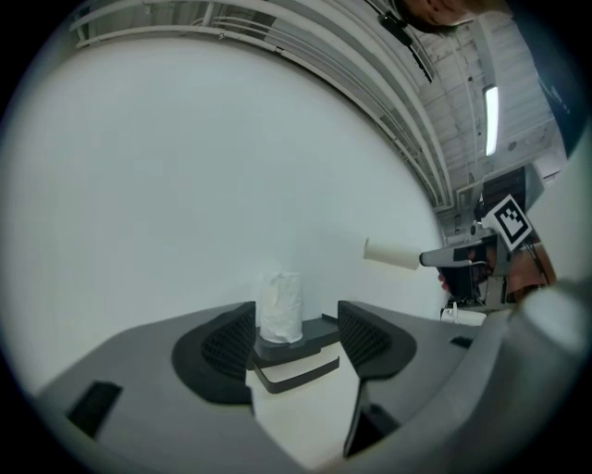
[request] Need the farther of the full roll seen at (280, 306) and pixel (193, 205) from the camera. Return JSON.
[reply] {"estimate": "pixel (193, 205)"}
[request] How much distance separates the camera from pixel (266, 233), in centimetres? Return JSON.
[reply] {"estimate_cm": 27.0}
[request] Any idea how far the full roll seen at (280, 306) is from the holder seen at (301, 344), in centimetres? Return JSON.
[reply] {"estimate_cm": 6.0}
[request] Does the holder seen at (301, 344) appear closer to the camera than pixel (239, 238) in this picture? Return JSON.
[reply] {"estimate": true}
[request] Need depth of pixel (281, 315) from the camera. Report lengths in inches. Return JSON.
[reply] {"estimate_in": 7.0}
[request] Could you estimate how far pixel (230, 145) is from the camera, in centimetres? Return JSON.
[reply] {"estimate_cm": 27.1}
